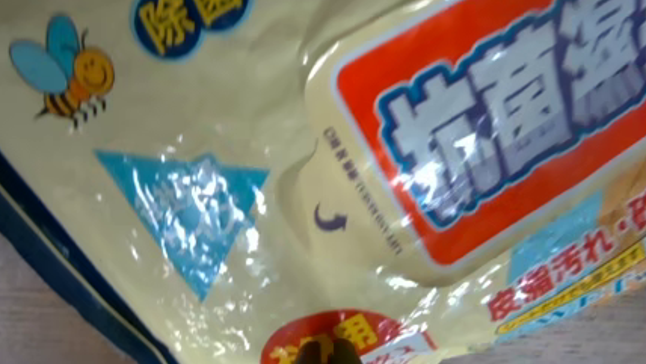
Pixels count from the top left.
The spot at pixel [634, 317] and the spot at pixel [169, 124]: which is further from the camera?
the spot at pixel [634, 317]

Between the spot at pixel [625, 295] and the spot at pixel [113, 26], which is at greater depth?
the spot at pixel [625, 295]

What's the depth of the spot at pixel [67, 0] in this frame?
94 millimetres

